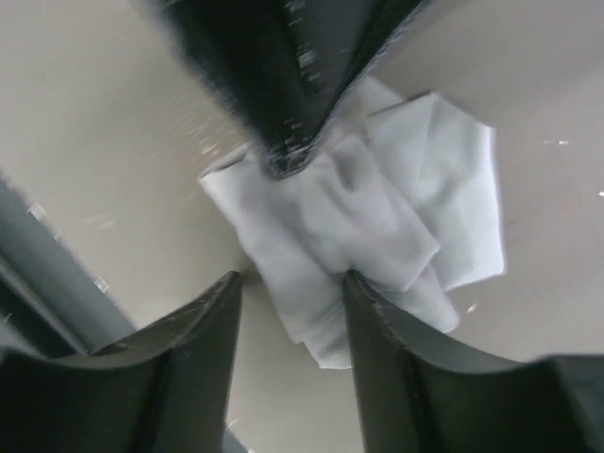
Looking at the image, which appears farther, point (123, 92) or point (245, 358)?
point (245, 358)

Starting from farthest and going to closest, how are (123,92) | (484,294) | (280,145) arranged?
(484,294), (123,92), (280,145)

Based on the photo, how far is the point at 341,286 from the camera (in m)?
0.154

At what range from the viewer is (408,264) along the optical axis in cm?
14.9

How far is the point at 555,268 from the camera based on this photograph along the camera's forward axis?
0.160 metres

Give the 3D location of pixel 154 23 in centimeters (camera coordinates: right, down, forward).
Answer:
(-5.3, -7.4, 13.1)

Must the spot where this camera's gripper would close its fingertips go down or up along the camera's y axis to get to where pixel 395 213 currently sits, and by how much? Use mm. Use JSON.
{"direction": "up", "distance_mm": 27}

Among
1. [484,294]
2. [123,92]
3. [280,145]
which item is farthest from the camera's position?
[484,294]

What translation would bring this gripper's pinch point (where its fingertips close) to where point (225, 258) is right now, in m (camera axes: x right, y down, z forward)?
(-0.028, -0.009, 0.002)

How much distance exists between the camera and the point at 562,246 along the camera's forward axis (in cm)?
15.7

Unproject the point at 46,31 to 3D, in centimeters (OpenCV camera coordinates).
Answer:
(-9.0, -7.0, 12.9)

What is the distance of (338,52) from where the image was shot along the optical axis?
8.8 cm

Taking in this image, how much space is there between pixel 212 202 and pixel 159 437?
0.310ft

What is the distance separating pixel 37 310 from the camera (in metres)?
0.157

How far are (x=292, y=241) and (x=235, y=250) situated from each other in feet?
0.078

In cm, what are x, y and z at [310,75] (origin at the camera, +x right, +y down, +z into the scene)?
(0.2, -3.7, 9.0)

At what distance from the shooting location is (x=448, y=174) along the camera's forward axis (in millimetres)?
147

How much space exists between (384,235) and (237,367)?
8.6 cm

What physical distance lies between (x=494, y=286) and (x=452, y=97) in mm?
82

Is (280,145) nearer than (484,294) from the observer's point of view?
Yes

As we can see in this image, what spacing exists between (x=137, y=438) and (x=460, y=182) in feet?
0.452

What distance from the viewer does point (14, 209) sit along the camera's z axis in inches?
5.72

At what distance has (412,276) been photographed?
15.0cm

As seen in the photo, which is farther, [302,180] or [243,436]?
[243,436]

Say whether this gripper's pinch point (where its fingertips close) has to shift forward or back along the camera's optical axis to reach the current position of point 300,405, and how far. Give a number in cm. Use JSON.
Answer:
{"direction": "forward", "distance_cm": 1.9}

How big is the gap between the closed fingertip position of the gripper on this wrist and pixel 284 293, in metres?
0.007

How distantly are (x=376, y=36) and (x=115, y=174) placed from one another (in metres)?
0.107
